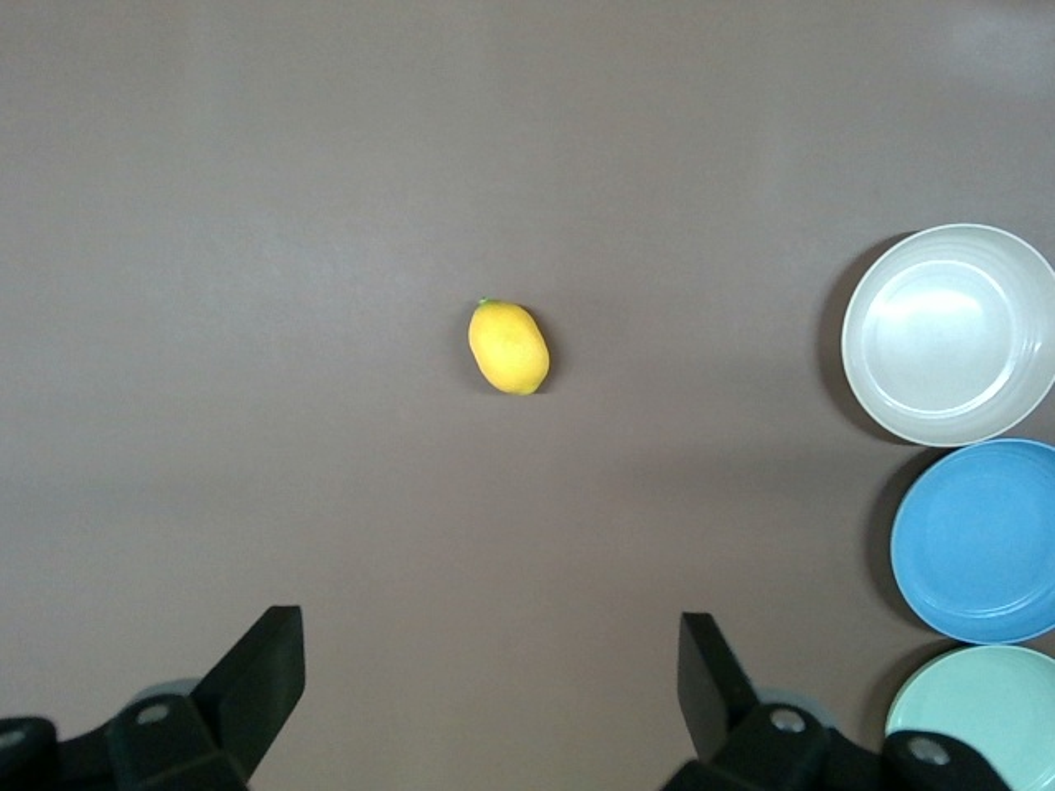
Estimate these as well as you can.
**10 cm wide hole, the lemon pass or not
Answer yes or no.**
Yes.

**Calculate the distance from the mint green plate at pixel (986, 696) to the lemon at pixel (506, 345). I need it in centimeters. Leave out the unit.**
57.6

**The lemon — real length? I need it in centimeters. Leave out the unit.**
8.9

